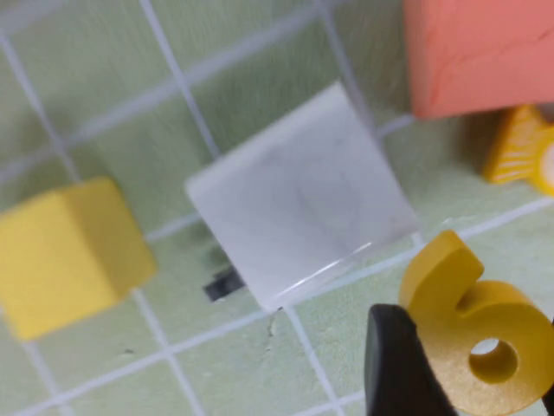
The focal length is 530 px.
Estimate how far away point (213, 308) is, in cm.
18.4
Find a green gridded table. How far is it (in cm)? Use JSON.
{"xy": [95, 95], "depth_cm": 17.3}
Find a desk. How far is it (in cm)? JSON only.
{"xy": [104, 112], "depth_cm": 17.4}
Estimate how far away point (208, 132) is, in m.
0.172
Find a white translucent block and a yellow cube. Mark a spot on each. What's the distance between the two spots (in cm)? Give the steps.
White translucent block: at (299, 196), depth ≈ 14.1 cm
Yellow cube: at (65, 255), depth ≈ 15.1 cm
Difference in the image plane ≈ 6.8 cm
Depth difference = 15.1 − 14.1 = 1.0 cm
Distance = √(difference in the image plane² + depth difference²) = √(6.8² + 1.0²) = 6.9 cm
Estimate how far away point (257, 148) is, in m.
0.139
